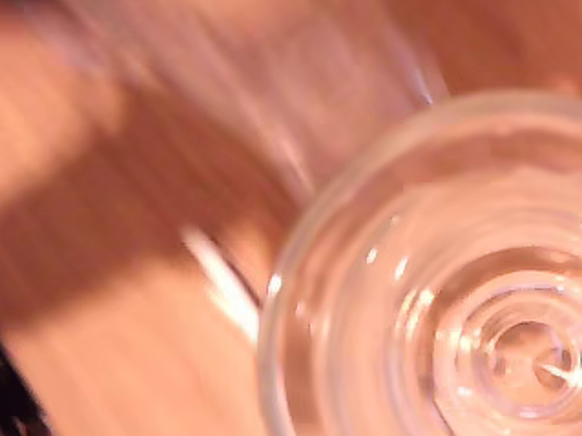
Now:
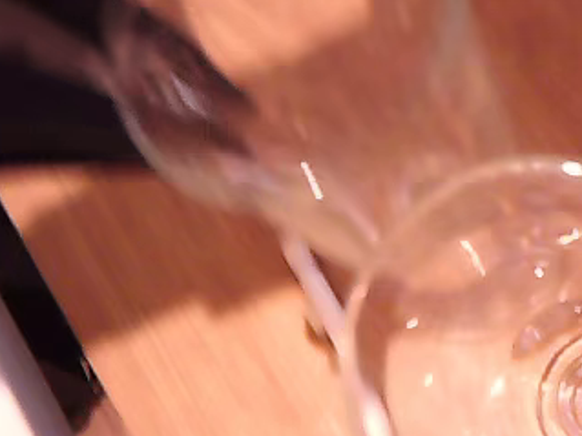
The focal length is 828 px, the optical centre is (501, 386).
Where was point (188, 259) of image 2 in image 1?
[106, 258]
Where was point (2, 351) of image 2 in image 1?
out of view
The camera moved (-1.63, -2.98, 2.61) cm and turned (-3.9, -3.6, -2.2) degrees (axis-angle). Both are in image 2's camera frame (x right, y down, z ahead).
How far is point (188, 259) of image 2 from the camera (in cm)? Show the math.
Match in image 1: (106, 258)
Lens distortion: small
Without the rotation = (106, 258) rotated by (3.9, 3.6, 2.2) degrees = (169, 190)
Parallax in y = 190 - 259 = -69 px
Pixels from centre = 190 - 386 = -196 px
Depth = (focal length * move down - pixels from centre * move ahead) / parallax = (828 * (-2.98) - (-196) * 2.61) / (-69) = (-2467.44 - (-511.56)) / (-69) = -1955.88 / (-69) = 28.3 cm
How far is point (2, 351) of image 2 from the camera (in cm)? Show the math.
Match in image 1: out of view, so can't triangulate
Estimated depth ≈ 31.3 cm
